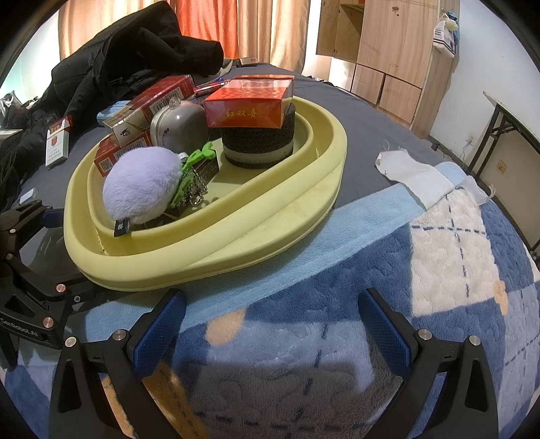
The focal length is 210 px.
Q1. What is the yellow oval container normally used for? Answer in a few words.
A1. Holding or storing small items

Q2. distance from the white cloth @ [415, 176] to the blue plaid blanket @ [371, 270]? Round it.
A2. 0.11 m

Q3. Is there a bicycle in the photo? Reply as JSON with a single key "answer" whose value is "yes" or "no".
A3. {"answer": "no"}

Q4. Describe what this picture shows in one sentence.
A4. Black robotic grippers with blue pads reach over a blue and white patterned blanket, near a yellow oval container filled with small boxes and other items.

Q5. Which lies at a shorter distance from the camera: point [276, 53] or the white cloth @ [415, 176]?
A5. The white cloth @ [415, 176]

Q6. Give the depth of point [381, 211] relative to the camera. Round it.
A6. 0.13 m

